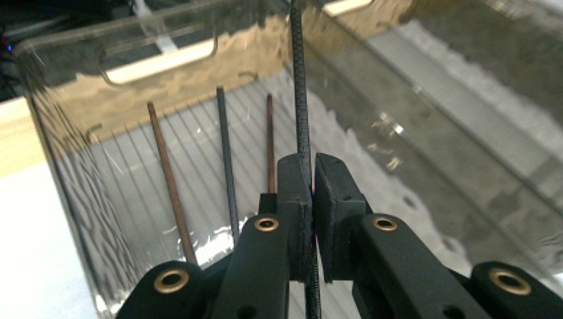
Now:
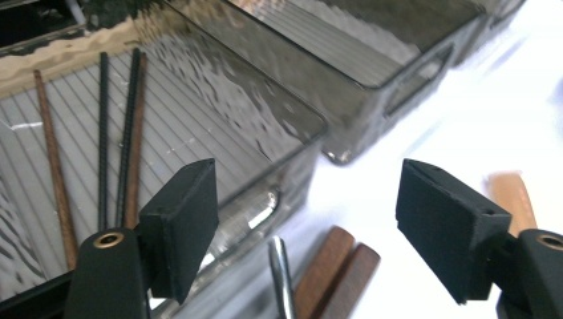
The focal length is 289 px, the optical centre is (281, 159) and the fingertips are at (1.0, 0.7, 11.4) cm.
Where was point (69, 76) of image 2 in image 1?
[184, 111]
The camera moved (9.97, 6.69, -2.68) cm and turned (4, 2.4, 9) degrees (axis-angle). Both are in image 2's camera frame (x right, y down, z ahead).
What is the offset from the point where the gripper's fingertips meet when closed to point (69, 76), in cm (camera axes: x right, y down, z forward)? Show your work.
Same point in image 1: (184, 111)
Lens distortion: small
With the camera's turn undone = (184, 111) rotated by (-4, -2.4, -9) degrees = (166, 148)
Parallax in x = 166 - 69 = 97 px
Pixels from centre = 166 - 281 = -115 px
Depth = (focal length · move right - pixels from centre · move ahead) / parallax = (289 · 9.97 - (-115) · (-2.68)) / 97 = (2881.33 - 308.2) / 97 = 2573.13 / 97 = 26.5 cm
Right of the camera ≈ -19.7 cm
Down from the camera ≈ -7.7 cm
Offset = (right, down, depth) - fingertips = (-19.7, -7.7, 26.5) - (1.0, 0.7, 11.4) = (-20.7, -8.4, 15.1) cm
If I closed now, would that point be between the fingertips? no
